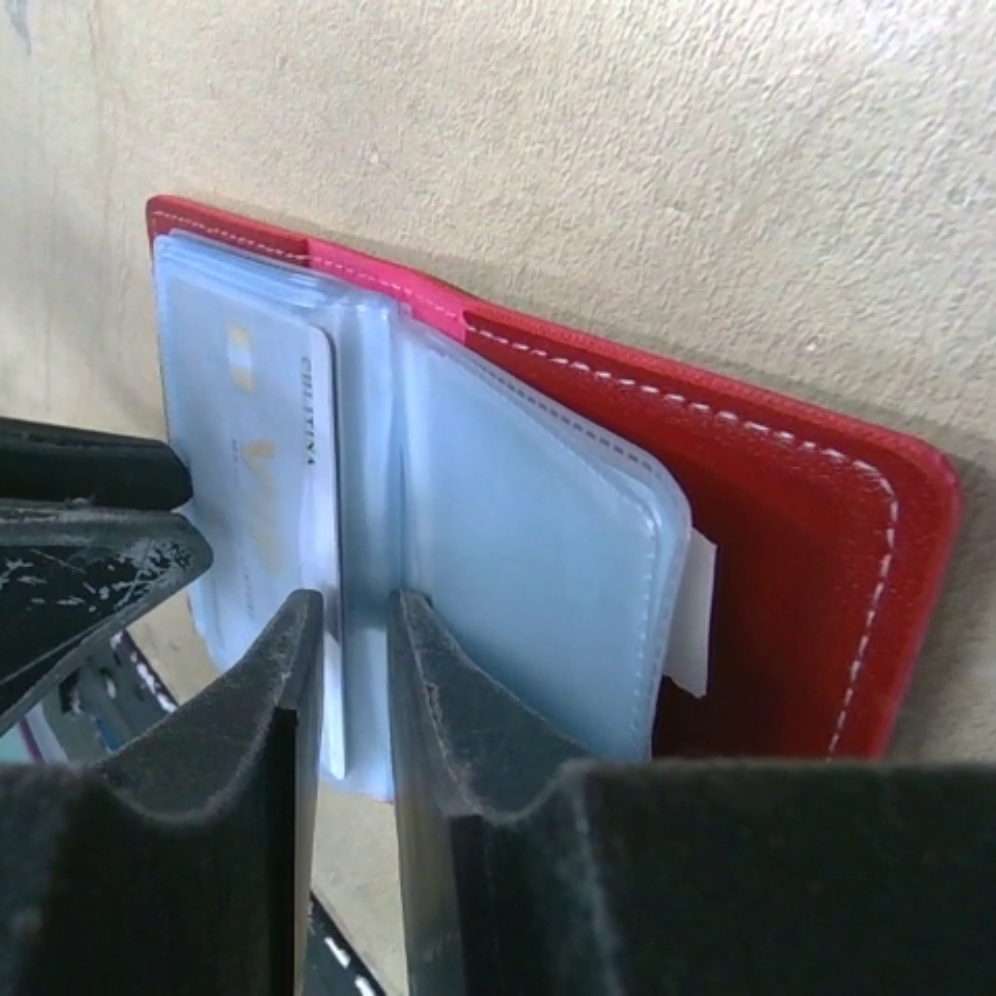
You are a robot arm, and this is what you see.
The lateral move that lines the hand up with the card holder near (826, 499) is 1.8 inches right.
